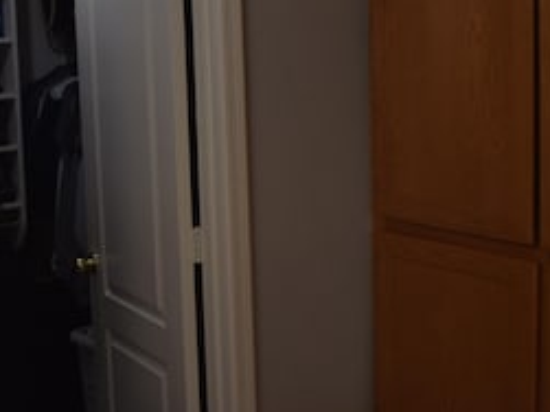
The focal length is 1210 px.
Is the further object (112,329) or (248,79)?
(112,329)

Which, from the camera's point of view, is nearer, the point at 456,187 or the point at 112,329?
the point at 456,187

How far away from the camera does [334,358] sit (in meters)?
3.22

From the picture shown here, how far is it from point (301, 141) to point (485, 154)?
50 centimetres

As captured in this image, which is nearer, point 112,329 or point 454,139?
point 454,139

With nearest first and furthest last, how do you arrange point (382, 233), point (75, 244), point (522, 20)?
point (522, 20) → point (382, 233) → point (75, 244)

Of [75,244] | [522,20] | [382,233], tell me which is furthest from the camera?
[75,244]

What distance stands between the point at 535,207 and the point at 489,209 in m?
0.14

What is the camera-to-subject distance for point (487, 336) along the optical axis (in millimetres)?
2901

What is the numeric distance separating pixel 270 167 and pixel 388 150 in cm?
31

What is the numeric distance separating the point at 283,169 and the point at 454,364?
64 centimetres

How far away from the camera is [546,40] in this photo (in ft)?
8.77

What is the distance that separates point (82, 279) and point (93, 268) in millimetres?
757

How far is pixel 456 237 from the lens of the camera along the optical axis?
297cm

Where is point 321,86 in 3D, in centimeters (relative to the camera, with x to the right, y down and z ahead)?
(12, -31, 312)

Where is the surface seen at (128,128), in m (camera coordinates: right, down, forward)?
(-0.41, -0.22, 3.36)

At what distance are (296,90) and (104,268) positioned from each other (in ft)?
2.96

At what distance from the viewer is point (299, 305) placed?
3.15 metres

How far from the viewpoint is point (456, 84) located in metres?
2.90

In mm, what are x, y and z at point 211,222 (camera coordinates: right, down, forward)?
(-160, 41, 3033)

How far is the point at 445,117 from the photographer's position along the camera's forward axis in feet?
9.67

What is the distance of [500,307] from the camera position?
286 centimetres

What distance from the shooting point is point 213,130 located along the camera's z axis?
2988mm
